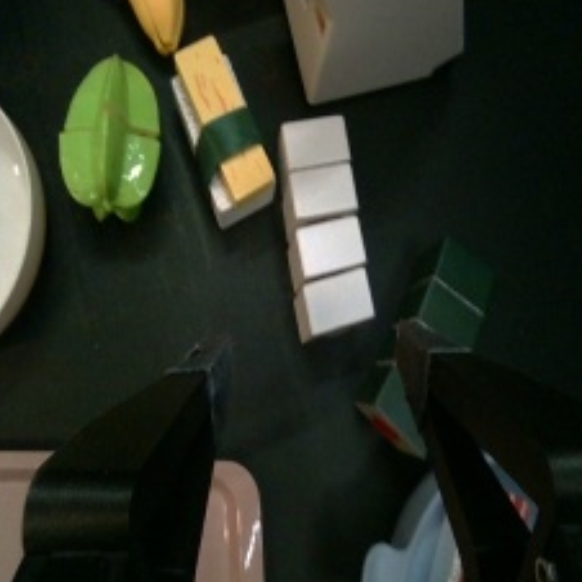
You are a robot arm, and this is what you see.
Tell me the distance from the viewpoint to pixel (428, 21). Reply in plain English.

It's about 24 cm away.

Where in the image do you see the egg sushi, and how far from the camera (in cm)?

(217, 127), 22 cm

Can you tell how far pixel (253, 215) is from the camera? Reply in plain English.

25 cm or so.

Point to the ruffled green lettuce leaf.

I can't tell, because I don't see any ruffled green lettuce leaf.

